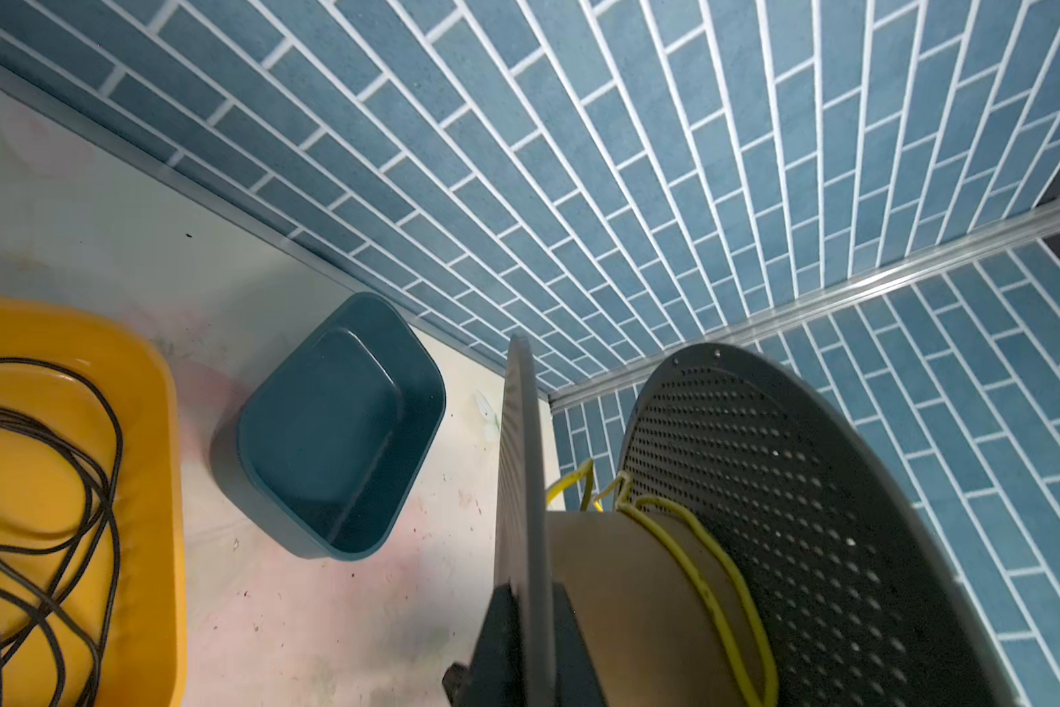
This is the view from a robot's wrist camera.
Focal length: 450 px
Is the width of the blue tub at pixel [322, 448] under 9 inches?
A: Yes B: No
A: Yes
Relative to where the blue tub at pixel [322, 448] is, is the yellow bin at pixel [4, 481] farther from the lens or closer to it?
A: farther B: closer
B: closer
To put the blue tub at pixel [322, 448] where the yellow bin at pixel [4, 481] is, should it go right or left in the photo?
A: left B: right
A: left
